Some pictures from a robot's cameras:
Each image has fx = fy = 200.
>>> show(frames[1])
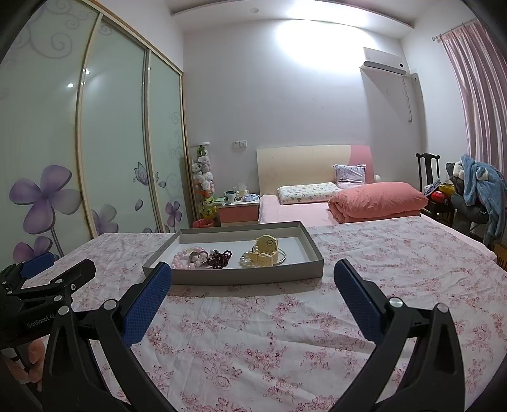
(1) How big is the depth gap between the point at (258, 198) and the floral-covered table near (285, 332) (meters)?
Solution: ~1.99m
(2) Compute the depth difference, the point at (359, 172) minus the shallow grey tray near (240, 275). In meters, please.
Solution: ~1.78m
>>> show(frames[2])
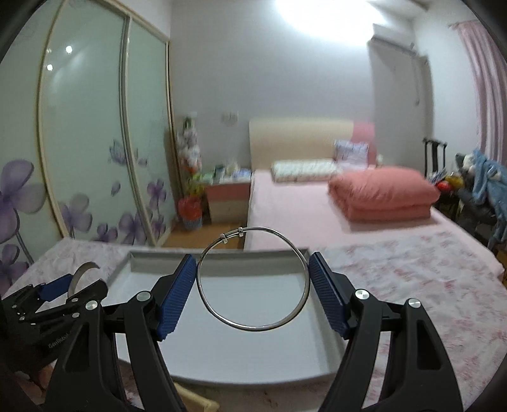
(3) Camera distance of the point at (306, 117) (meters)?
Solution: ~1.93m
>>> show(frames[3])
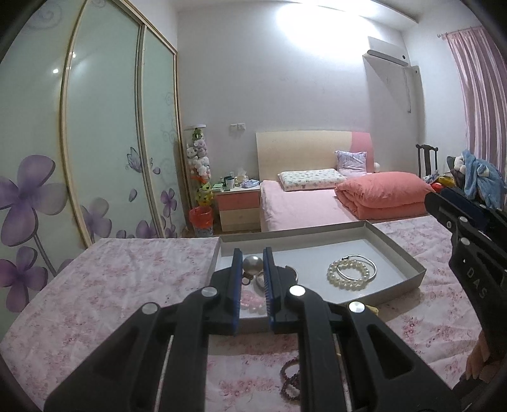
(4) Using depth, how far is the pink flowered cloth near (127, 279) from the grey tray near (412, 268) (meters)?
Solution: ~0.51m
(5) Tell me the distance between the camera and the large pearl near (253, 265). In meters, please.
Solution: ~0.12m
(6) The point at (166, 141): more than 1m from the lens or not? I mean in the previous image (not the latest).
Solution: yes
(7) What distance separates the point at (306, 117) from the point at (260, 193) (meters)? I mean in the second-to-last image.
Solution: ~1.09m
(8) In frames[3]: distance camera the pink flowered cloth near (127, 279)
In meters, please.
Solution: ~0.30m
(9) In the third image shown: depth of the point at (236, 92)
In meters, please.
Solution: ~1.96m
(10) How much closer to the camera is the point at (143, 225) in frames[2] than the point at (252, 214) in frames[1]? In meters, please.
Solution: 0.61m
